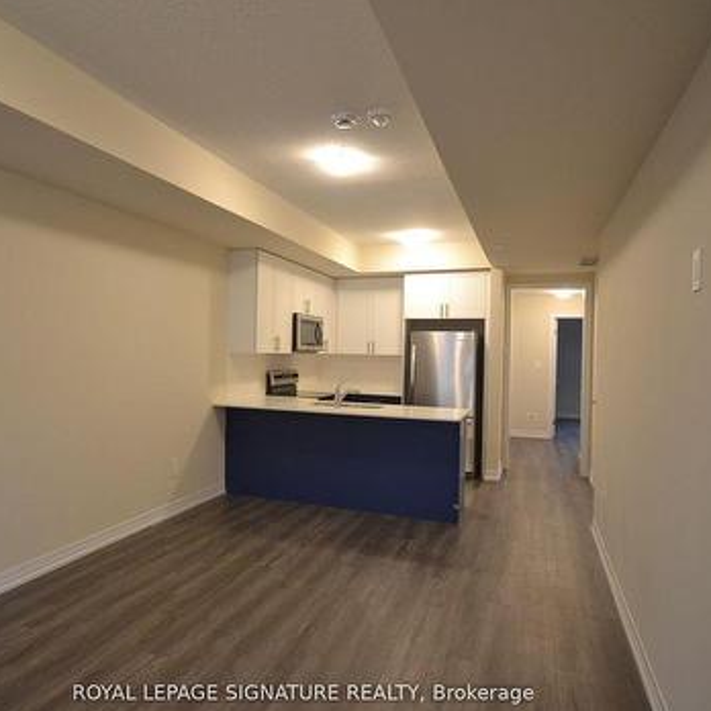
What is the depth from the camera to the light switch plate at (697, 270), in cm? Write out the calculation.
Edge pixels: (698, 248), (696, 292)
Actual size across the view ~ 13.4 cm
Size in the image = sqrt((698 - 696)**2 + (292 - 248)**2) = 44 px
Focal length ~ 540 px
Distance = focal length * actual size / size in the image = 540 * 13.4 / 44 = 164.5 cm
